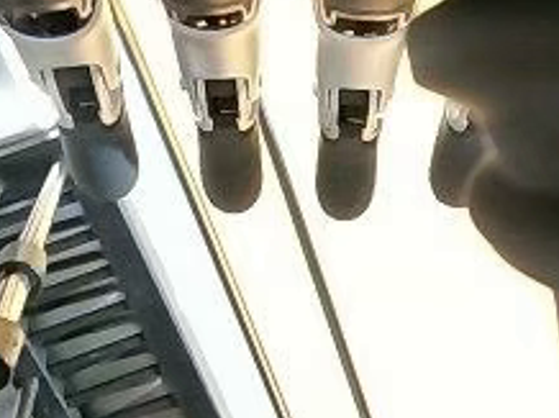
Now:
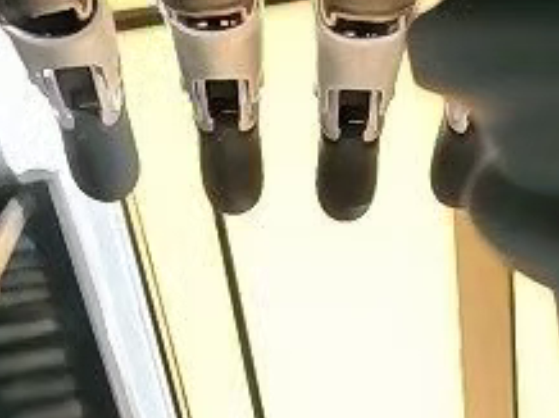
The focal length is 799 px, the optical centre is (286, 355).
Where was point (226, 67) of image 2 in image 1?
on the gripper
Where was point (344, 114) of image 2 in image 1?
on the gripper
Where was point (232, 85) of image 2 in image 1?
on the gripper
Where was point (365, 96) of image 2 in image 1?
on the gripper
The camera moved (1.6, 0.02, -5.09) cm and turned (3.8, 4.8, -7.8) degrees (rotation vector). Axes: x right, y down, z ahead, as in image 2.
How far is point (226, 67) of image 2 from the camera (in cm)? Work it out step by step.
In image 1: it moves with the camera, so can't triangulate
Depth: about 15.6 cm
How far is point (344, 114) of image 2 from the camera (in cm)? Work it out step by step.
In image 1: it moves with the camera, so can't triangulate
Depth: about 16.8 cm
